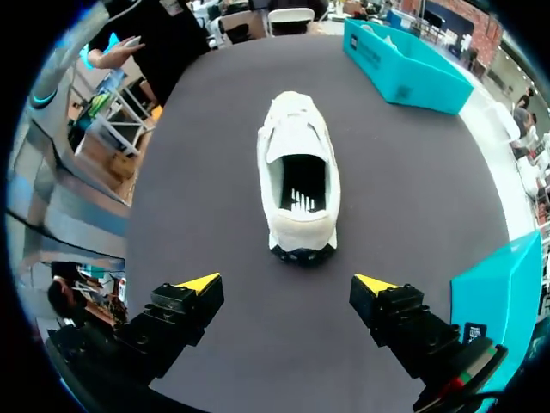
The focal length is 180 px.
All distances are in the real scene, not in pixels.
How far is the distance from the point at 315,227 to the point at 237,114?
336 mm

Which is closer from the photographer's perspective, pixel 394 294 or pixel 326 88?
pixel 394 294

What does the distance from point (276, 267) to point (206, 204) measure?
0.158 meters

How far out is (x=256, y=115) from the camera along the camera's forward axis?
1.131 ft

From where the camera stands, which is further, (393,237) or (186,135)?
(186,135)

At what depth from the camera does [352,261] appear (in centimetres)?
24.0

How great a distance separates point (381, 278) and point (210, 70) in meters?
0.776

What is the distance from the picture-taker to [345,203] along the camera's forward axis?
0.268m

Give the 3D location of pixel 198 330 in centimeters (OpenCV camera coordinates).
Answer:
(-4.7, 6.2, 7.0)

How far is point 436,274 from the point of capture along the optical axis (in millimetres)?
214

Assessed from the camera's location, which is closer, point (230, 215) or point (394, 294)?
point (394, 294)

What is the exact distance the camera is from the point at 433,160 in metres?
0.280

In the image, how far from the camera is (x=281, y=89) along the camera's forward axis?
1.212ft

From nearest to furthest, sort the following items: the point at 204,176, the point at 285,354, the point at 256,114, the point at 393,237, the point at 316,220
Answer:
the point at 316,220
the point at 285,354
the point at 393,237
the point at 204,176
the point at 256,114

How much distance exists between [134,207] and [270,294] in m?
0.358

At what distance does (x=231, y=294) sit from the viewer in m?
0.238

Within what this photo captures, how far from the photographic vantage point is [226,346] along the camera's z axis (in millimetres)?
211

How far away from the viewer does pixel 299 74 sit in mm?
390

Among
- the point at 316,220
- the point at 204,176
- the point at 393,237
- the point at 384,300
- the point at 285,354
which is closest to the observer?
the point at 384,300

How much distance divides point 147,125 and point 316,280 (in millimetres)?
2514

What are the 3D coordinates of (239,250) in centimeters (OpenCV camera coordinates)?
(-7.2, 5.9, 25.9)

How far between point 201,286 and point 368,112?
0.421 meters

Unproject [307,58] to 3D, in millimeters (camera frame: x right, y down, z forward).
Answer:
(63, -488, 424)
